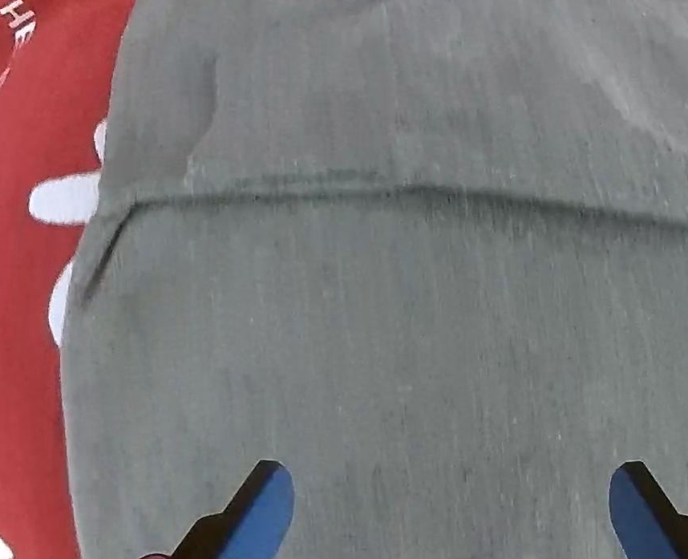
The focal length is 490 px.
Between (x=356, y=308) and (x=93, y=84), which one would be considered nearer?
(x=356, y=308)

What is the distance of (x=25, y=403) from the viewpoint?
20.6 centimetres

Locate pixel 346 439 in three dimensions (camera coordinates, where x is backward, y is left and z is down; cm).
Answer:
(-14.8, 0.0, 4.9)

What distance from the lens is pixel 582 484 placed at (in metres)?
0.127

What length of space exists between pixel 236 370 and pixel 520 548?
0.354 ft

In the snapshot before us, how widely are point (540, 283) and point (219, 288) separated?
0.110 m

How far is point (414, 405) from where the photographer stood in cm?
14.6

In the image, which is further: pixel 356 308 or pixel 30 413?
pixel 30 413

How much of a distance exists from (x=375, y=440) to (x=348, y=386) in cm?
1.9

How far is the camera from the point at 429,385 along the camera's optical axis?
5.79 inches

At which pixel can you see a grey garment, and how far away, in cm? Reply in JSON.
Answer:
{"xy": [487, 286], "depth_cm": 15.2}

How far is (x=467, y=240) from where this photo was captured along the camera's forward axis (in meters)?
0.158

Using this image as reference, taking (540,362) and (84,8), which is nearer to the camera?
(540,362)

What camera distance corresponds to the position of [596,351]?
0.138 metres

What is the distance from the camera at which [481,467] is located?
0.136 m

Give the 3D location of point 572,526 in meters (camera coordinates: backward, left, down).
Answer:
(-0.123, -0.067, 0.074)

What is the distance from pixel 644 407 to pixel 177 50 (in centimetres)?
25.6

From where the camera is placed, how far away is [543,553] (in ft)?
0.401
